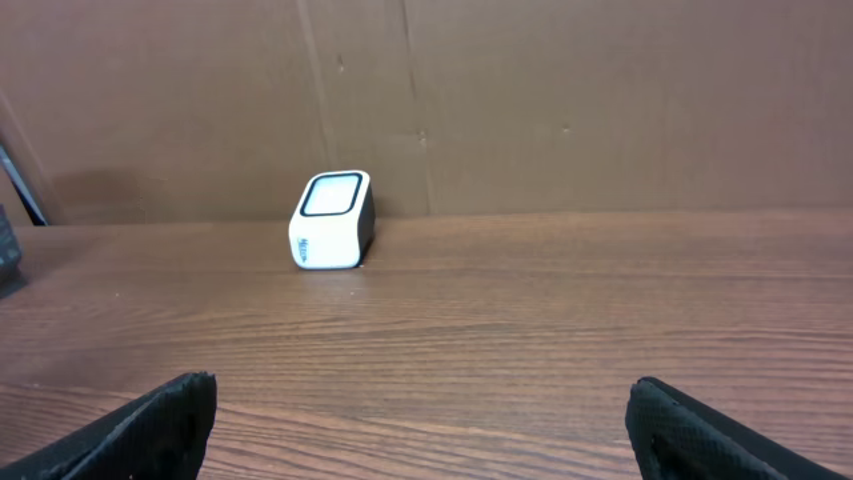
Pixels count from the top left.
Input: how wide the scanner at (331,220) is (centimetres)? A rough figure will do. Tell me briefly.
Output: Measured across, the scanner at (331,220) comes to 11 centimetres.
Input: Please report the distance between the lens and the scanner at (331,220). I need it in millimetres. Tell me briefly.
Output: The depth of the scanner at (331,220) is 522 millimetres.
